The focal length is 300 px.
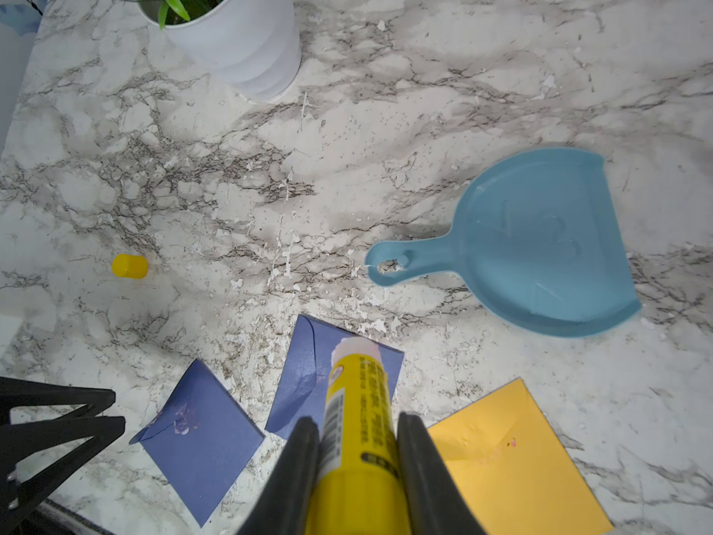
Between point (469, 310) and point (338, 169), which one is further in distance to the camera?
point (338, 169)

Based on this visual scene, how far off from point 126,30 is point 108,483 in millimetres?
571

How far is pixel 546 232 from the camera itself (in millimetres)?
260

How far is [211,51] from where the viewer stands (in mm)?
265

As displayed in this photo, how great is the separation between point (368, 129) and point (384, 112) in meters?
0.02

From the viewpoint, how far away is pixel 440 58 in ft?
1.01

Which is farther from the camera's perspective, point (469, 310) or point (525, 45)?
point (525, 45)

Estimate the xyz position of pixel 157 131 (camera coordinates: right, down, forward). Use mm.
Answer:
(-265, -168, 391)

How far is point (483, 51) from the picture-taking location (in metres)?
0.30

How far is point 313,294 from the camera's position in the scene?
1.004 ft

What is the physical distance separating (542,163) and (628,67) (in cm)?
11.1

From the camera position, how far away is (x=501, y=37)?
29.6cm

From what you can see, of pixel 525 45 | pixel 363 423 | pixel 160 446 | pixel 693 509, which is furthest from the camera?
pixel 160 446

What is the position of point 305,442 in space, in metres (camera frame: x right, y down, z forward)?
(-0.012, 0.039, 0.072)

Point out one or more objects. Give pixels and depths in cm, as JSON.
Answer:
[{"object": "dustpan", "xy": [541, 241], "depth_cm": 26.0}, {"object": "uncapped glue stick", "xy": [358, 393], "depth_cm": 8.8}]

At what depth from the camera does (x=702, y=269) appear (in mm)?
233

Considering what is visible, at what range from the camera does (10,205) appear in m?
0.45

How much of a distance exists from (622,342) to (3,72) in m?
0.93
